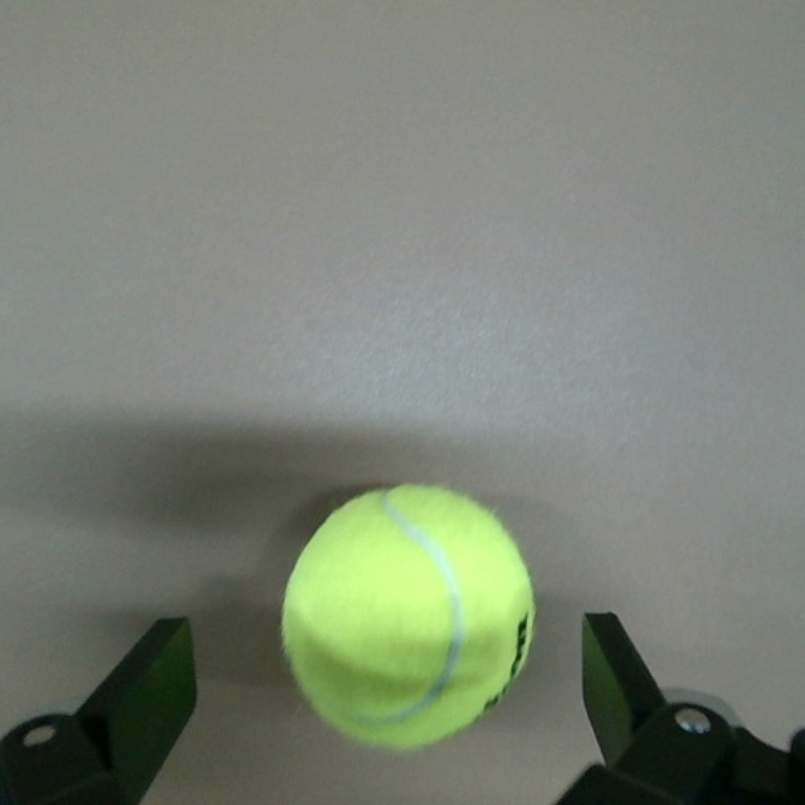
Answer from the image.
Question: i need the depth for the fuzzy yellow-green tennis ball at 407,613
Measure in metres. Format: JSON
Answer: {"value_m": 0.156}

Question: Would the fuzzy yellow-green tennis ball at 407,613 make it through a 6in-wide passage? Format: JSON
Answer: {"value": true}

